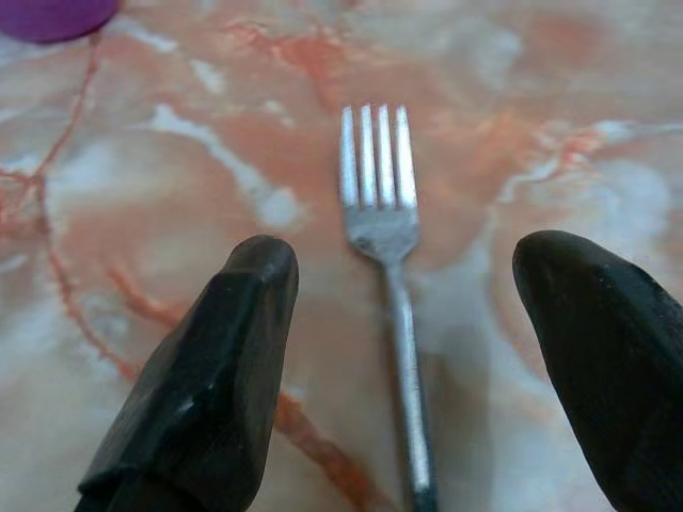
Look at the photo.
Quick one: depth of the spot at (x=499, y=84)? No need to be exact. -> approx. 179 mm
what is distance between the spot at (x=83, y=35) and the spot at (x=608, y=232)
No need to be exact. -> approx. 222 mm
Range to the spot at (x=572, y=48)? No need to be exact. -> approx. 195 mm
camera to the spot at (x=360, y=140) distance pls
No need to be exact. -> approx. 157 mm
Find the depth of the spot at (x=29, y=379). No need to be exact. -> approx. 109 mm
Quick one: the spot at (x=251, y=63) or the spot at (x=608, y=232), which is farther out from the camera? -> the spot at (x=251, y=63)
